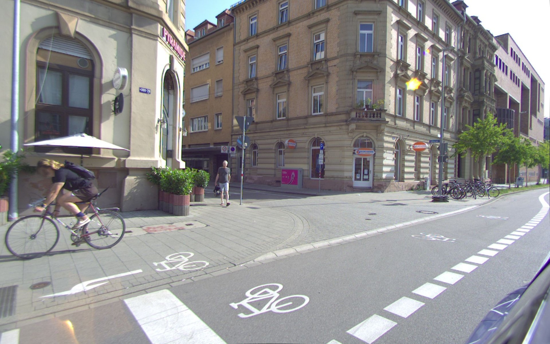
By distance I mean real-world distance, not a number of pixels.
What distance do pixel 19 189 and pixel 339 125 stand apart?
16.9 m

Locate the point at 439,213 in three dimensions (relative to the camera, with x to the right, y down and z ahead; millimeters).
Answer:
(6130, 1559, 10388)

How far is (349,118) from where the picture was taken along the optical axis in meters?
19.3

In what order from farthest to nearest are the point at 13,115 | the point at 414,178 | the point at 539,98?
the point at 539,98 → the point at 414,178 → the point at 13,115

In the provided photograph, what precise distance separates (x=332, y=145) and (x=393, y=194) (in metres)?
5.05

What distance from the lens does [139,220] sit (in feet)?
25.1

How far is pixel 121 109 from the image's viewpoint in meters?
8.46

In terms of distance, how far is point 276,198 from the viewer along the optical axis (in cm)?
1519

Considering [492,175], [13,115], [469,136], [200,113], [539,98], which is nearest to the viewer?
[13,115]

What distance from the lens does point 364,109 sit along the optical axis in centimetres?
1839

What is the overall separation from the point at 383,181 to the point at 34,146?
18123 millimetres

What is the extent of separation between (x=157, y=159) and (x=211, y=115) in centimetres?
2037

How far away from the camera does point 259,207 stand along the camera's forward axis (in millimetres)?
11146

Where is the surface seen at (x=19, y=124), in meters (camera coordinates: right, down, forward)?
(-6.61, -1.11, 7.48)

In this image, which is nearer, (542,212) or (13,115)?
(13,115)

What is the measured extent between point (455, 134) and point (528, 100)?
39359 millimetres

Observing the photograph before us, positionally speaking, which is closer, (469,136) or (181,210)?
(181,210)

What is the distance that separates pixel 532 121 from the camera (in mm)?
54151

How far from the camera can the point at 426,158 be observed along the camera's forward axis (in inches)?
922

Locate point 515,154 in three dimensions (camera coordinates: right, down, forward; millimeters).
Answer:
(24721, -1427, 28753)

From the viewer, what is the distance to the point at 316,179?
2075 centimetres

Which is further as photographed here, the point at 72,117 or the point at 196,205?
the point at 196,205

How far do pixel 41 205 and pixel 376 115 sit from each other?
1787cm
